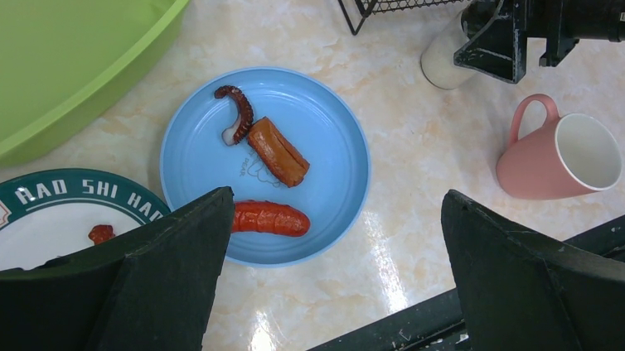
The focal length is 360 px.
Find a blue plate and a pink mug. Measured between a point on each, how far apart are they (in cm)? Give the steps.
Blue plate: at (205, 165), depth ≈ 34.5 cm
Pink mug: at (561, 164), depth ≈ 33.8 cm
Gap in the image plane ≈ 34.1 cm
Depth gap = 34.5 - 33.8 = 0.7 cm
Total distance = √(gap in the image plane² + depth gap²) = √(34.1² + 0.7²) = 34.1 cm
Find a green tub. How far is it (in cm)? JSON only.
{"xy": [80, 11], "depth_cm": 36.2}
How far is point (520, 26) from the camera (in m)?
0.302
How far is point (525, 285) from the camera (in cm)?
8.3
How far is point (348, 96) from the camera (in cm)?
41.8
